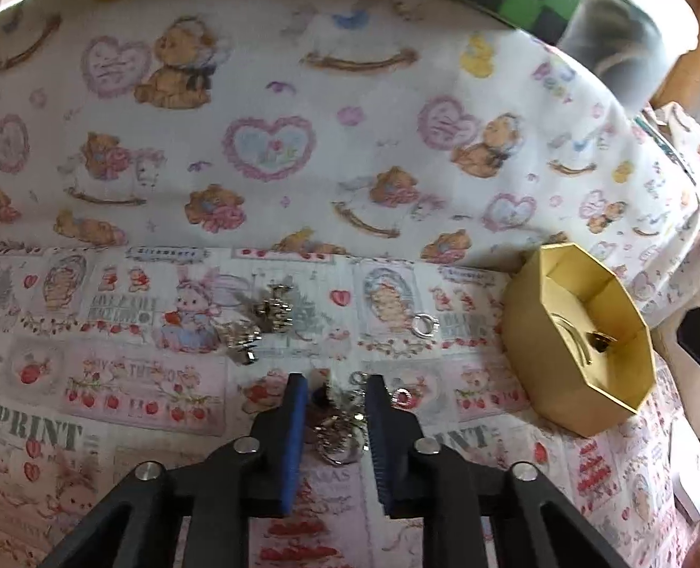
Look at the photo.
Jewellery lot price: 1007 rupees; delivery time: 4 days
Next: the surface at (x=395, y=554) or the box at (x=547, y=370), which is closer to the camera?
The surface at (x=395, y=554) sits closer.
Tell me the distance from the camera to the surface at (x=82, y=490).
Around 2.8 inches.
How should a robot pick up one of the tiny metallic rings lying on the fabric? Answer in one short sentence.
Close the fingertips slowly and gently around the ring, taking care not to snag the cloth beneath it.
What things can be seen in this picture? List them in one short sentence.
There are small metallic trinkets such as rings and hair claws, a gold container, patterned fabric and two dark gripper fingers.
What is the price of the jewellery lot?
1007 rupees
If I'm looking through this camera, how far away is the surface at (x=165, y=197)?
5.1 inches from the camera.
Length of the straight line joining the surface at (x=165, y=197) and the box at (x=547, y=370)?
They're about 8.1 inches apart.
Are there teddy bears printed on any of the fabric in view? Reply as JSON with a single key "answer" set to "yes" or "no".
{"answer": "yes"}
